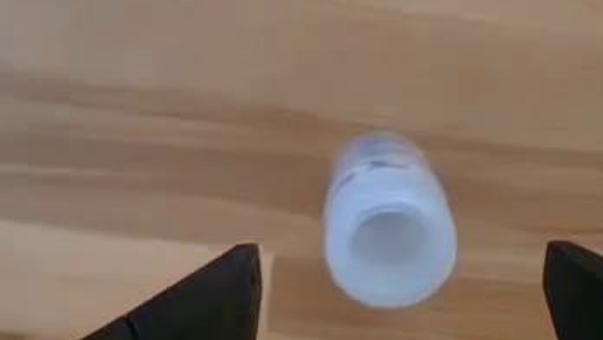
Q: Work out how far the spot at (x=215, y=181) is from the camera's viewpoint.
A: Roughly 20.0 cm.
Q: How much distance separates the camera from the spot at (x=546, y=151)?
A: It's 18.8 cm away.
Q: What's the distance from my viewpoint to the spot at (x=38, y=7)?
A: Maybe 18.8 cm.
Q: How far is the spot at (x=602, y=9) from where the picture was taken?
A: Depth: 17.5 cm.
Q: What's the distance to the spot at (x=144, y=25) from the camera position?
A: Estimated at 18.7 cm.
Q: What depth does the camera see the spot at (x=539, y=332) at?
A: I'd estimate 20.7 cm.
